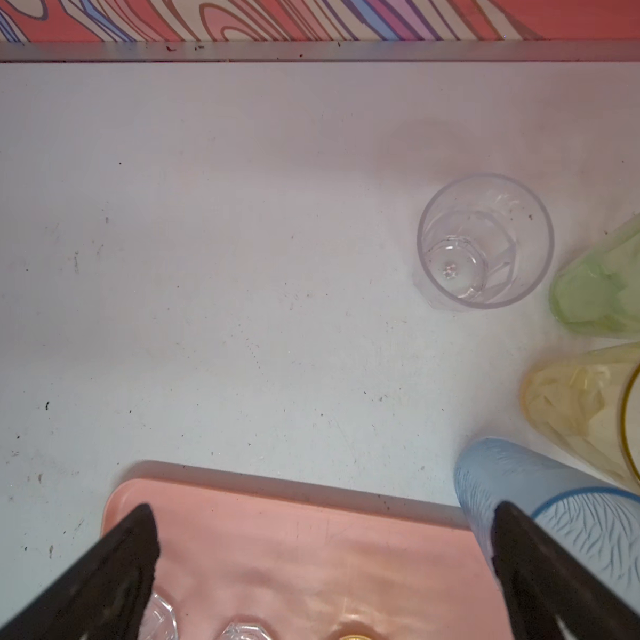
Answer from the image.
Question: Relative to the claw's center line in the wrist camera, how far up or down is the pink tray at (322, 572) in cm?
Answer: 22.7cm down

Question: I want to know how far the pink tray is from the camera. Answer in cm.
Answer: 30.5cm

